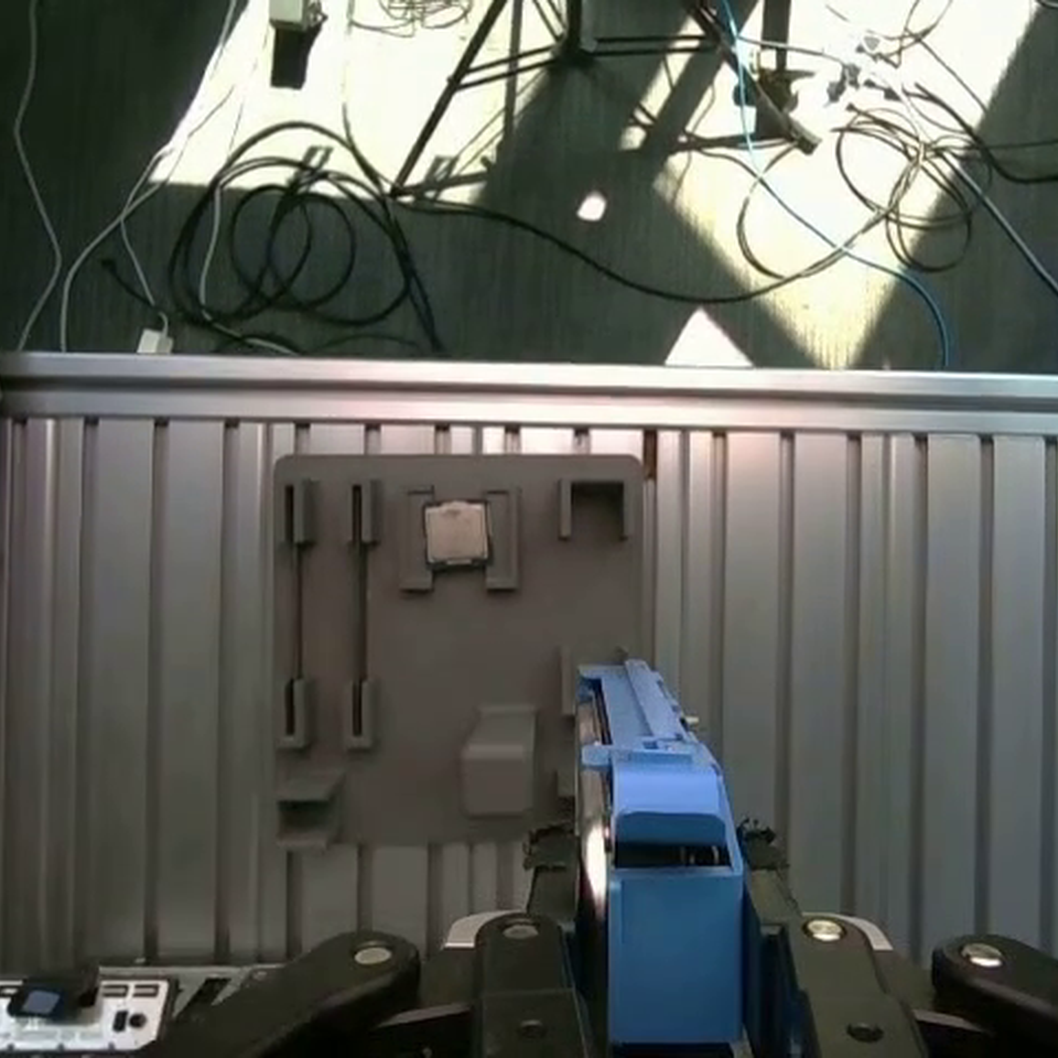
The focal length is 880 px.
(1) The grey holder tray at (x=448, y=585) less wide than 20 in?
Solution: Yep.
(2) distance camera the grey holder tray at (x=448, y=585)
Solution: From the viewpoint of this photo, the grey holder tray at (x=448, y=585) is 0.489 m away.
